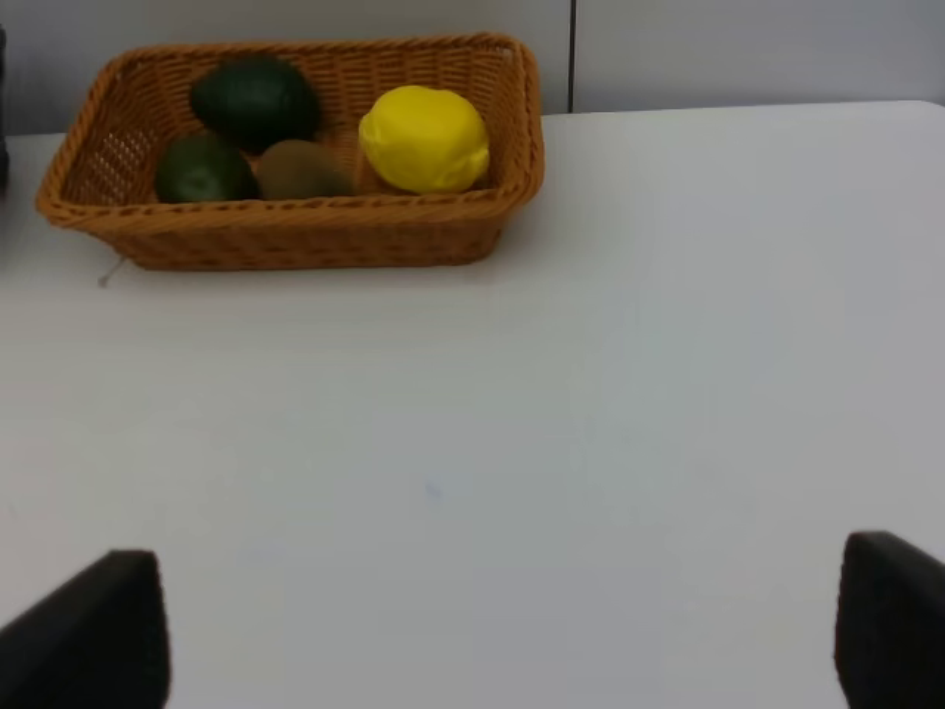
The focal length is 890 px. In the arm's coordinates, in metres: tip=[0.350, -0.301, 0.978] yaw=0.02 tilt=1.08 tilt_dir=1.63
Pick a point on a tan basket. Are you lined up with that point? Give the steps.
Tan basket: pixel (297, 235)
Where the gripper would land if it went straight down: below the picture
Offset right in the picture ≈ -0.122 m
Offset up in the picture ≈ 0.342 m
Picture right, in the arm's axes = (cos(yaw), sin(yaw)) = (cos(0.02), sin(0.02)) = (1.000, 0.020)
Picture up, in the arm's axes = (-sin(yaw), cos(yaw)) = (-0.020, 1.000)
Move = offset right · picture right + offset up · picture up = -0.122 · (1.000, 0.020) + 0.342 · (-0.020, 1.000) = (-0.129, 0.340) m
Target = tip + move = (0.350, -0.301) + (-0.129, 0.340) = (0.221, 0.039) m
Distance to move = √((-0.129)² + 0.340²) = 0.364 m
Lined up (within 0.02 m)? 0.364 ≥ 0.02, so no
